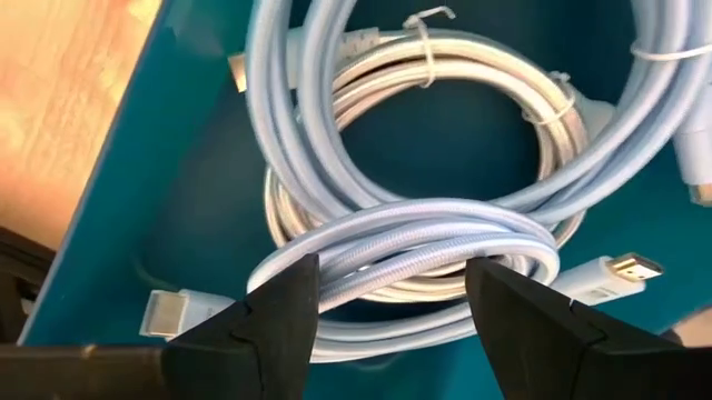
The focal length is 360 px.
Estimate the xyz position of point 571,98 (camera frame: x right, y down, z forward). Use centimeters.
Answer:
(7.4, -3.7, 12.5)

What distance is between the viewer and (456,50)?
119 mm

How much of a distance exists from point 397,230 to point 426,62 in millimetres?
59

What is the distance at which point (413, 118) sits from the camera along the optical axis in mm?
146

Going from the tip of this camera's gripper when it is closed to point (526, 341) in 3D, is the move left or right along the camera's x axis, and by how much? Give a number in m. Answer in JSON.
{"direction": "right", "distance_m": 0.025}

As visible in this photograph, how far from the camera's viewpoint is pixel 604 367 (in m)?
0.054

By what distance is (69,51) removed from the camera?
0.444 feet

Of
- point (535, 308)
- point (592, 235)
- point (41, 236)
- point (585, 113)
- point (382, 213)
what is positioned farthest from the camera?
point (41, 236)

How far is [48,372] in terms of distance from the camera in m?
0.036

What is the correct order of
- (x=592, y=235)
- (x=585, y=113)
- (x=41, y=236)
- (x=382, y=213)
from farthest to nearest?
(x=41, y=236) > (x=592, y=235) > (x=585, y=113) > (x=382, y=213)

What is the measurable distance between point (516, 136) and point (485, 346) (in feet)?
0.305

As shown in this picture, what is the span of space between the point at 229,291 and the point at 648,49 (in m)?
0.195

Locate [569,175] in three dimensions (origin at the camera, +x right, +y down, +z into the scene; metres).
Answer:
(0.069, -0.009, 0.118)

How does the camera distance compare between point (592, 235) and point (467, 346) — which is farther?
point (467, 346)

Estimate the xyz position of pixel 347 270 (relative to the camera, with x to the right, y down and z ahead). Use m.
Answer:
(-0.003, 0.019, 0.104)

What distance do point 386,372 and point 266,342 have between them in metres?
0.169

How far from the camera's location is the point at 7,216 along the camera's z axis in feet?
0.560

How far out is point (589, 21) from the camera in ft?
0.430

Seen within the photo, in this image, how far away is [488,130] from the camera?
5.88 inches

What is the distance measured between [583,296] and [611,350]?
0.085 meters

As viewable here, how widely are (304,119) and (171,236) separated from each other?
0.103 meters

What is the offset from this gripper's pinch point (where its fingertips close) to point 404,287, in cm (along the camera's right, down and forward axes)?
(0.8, 1.5, 3.5)

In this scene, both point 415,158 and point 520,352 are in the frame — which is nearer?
point 520,352

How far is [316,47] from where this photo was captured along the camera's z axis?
0.334 ft

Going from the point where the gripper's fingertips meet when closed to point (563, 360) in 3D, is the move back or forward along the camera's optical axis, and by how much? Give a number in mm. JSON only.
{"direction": "back", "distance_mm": 47}

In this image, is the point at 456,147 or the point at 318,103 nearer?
the point at 318,103

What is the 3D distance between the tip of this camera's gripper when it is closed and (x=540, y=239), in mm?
46
